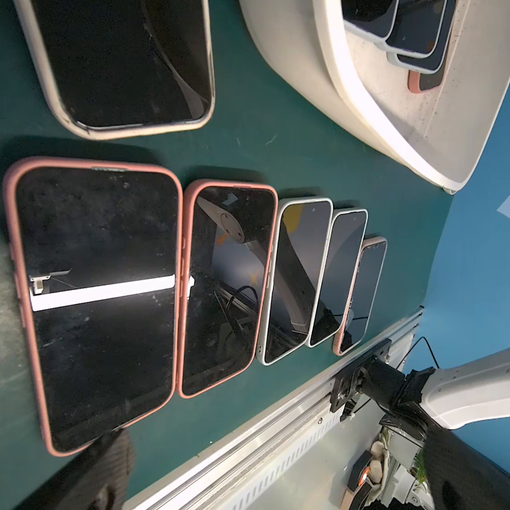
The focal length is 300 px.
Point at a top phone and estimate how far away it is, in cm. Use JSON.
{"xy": [115, 25], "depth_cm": 12.2}
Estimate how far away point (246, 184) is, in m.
0.199
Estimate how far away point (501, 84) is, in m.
0.335
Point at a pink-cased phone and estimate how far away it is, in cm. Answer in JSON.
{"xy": [28, 164], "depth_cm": 11.7}
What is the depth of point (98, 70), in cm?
12.3
